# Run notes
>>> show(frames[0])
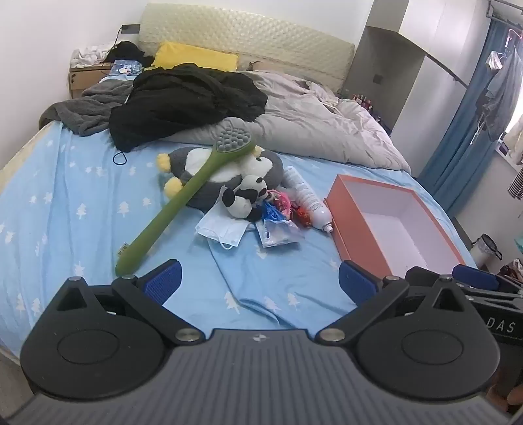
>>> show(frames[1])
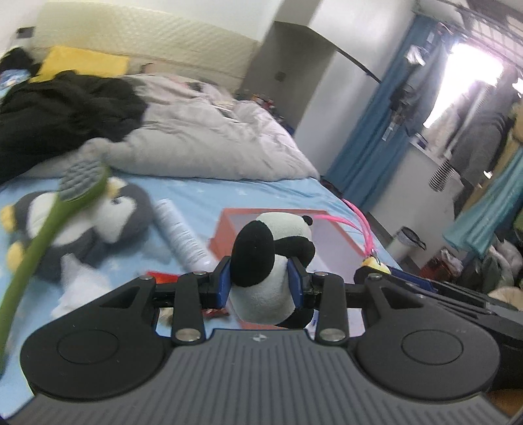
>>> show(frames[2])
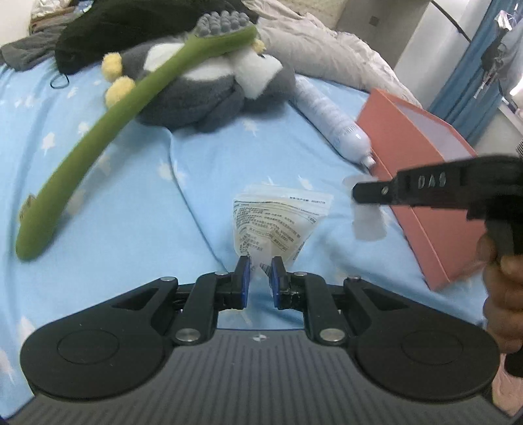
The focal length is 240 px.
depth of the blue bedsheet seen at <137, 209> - 0.23m
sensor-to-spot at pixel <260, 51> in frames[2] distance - 0.35m
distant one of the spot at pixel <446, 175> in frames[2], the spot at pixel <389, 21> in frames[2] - The spot at pixel <389, 21> in frames[2]
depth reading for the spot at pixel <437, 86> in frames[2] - 1.71m
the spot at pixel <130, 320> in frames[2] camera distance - 0.06m
